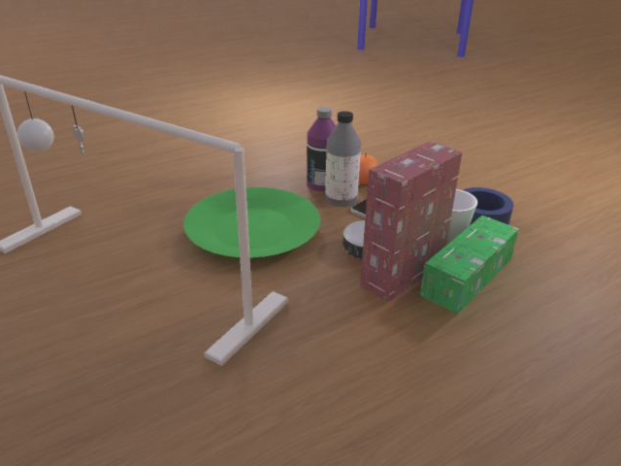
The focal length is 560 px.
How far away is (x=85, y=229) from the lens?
1.040m

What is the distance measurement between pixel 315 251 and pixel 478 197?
13.94 inches

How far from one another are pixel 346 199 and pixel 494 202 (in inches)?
11.31

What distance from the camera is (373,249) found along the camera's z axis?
2.790 feet

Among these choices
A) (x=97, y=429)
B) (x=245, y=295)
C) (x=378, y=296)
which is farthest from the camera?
(x=378, y=296)

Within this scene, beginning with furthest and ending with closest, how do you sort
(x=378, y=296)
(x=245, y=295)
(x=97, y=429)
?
(x=378, y=296)
(x=245, y=295)
(x=97, y=429)

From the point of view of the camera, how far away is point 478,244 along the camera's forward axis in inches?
35.38

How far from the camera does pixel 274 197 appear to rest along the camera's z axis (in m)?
1.122

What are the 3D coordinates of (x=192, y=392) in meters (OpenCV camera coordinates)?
(-0.151, 0.204, 0.715)

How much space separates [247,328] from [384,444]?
0.255 meters

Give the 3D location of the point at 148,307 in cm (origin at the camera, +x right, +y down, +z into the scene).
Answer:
(-24.7, 11.4, 85.6)

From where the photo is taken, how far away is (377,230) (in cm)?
82.8

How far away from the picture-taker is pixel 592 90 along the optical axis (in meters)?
1.771

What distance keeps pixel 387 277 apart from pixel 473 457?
0.961 ft

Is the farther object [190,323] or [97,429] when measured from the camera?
[190,323]

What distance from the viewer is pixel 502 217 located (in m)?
1.019

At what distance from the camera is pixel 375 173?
787 mm

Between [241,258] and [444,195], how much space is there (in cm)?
33.6

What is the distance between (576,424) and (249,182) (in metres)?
0.780

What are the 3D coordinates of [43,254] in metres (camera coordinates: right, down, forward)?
(-0.463, 0.038, 0.969)

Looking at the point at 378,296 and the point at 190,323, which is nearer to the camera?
the point at 190,323

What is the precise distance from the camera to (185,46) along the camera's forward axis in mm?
2163
